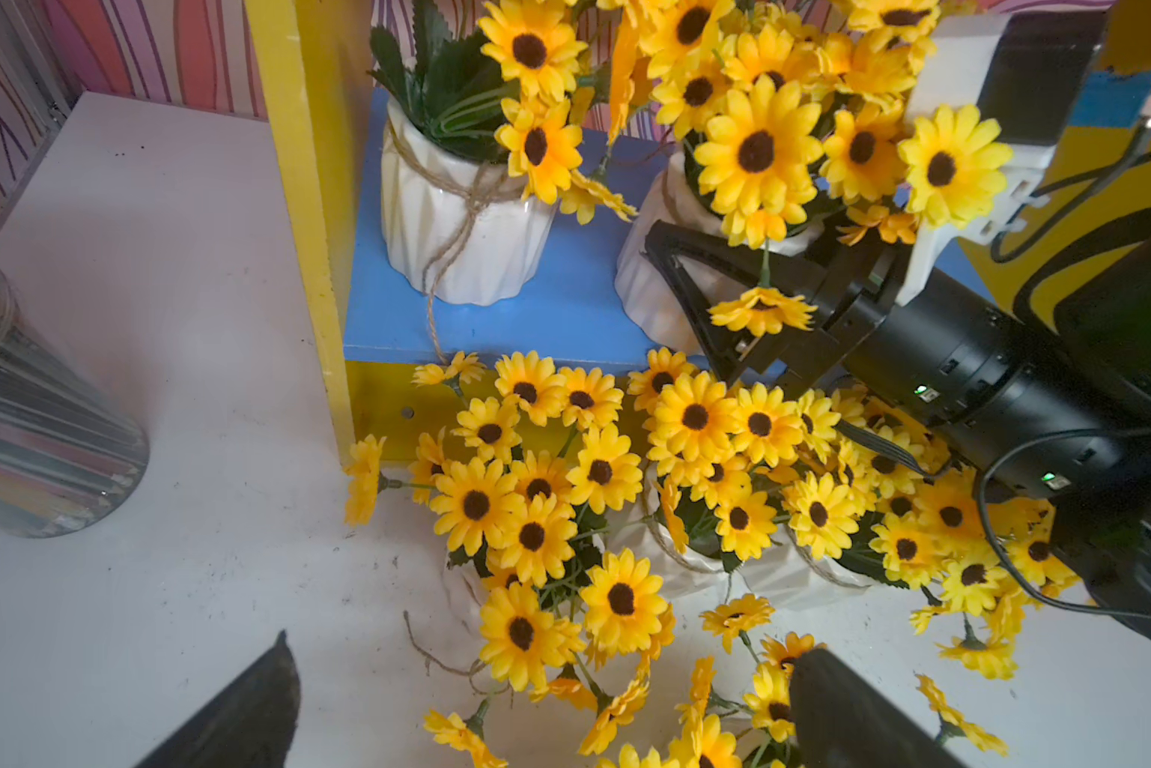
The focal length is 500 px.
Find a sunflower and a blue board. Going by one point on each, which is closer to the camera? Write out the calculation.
Sunflower: at (531, 44), depth ~ 17.2 cm
Blue board: at (565, 318), depth ~ 28.5 cm
Compare the depths: 17.2 < 28.5
Answer: sunflower
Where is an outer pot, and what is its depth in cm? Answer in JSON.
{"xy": [426, 213], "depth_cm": 22.5}
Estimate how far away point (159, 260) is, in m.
0.399
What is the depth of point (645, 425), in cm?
28.7
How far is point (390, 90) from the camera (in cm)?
20.2
